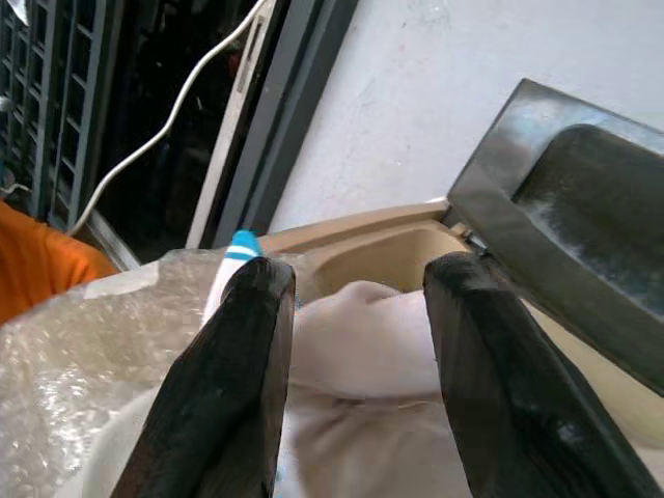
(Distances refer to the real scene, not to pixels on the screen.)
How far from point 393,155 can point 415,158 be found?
0.127 feet

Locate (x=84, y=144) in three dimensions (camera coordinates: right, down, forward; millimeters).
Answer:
(-721, -283, 1228)

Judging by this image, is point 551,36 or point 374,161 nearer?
point 551,36

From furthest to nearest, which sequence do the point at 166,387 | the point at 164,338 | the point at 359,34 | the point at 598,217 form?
the point at 359,34 > the point at 598,217 > the point at 164,338 > the point at 166,387

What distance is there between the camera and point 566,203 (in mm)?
368

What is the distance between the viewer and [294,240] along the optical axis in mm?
277

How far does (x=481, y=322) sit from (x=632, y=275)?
0.349 metres

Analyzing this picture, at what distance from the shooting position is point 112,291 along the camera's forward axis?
189 mm

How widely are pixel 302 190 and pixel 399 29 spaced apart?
1.050 feet

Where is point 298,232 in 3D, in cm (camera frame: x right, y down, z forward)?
(-2.2, -0.6, 28.5)

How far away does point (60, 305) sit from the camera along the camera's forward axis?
183 mm

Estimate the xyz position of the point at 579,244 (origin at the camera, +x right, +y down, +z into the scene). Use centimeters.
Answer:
(21.3, 0.2, 36.0)

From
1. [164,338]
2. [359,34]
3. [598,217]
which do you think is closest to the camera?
[164,338]

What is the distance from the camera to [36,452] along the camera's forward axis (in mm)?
146

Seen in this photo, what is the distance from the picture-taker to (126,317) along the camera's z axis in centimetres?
17.9

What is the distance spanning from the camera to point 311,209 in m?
0.792

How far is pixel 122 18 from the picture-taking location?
110.8 centimetres

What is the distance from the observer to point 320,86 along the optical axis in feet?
2.387

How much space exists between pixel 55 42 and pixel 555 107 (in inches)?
53.70

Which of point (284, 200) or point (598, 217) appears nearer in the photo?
point (598, 217)

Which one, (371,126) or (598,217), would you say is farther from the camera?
(371,126)

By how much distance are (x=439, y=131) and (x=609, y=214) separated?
311 millimetres

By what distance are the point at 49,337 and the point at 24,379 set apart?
1.7cm
